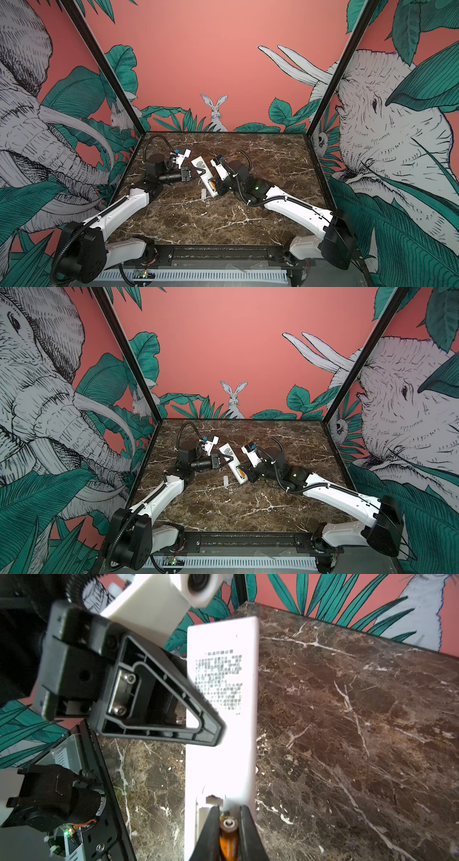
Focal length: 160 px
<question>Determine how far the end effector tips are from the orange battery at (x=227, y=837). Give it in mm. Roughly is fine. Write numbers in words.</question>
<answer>Sixteen millimetres</answer>
